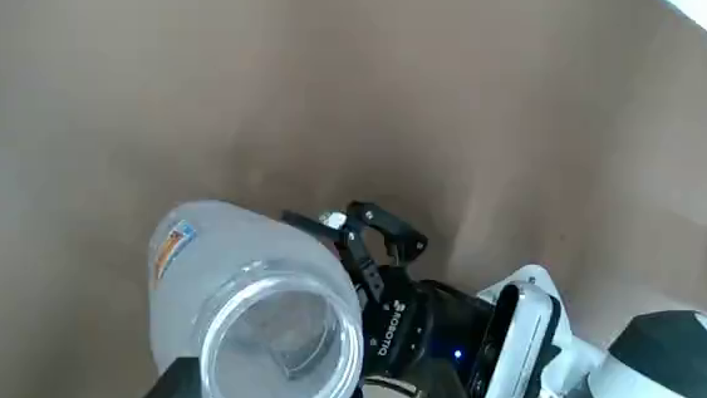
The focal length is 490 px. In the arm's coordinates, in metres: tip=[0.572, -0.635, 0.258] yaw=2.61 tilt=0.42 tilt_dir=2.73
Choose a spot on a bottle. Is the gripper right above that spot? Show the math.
Bottle: pixel (251, 296)
Where the gripper would land: (286, 343)
Error right in the picture ≈ -0.015 m
Error up in the picture ≈ 0.021 m
Picture right, in the arm's axes = (cos(yaw), sin(yaw)) = (cos(2.61), sin(2.61)) = (-0.862, 0.507)
Picture up, in the arm's axes = (-sin(yaw), cos(yaw)) = (-0.507, -0.862)
Move = error right × picture right + error up × picture up = -0.015 × (-0.862, 0.507) + 0.021 × (-0.507, -0.862) = (0.002, -0.026) m
New position = tip + move = (0.572, -0.635) + (0.002, -0.026) = (0.574, -0.661) m
Length of the move = √(0.002² + (-0.026)²) = 0.026 m
Lined up (within 0.02 m)? 0.026 ≥ 0.02, so no
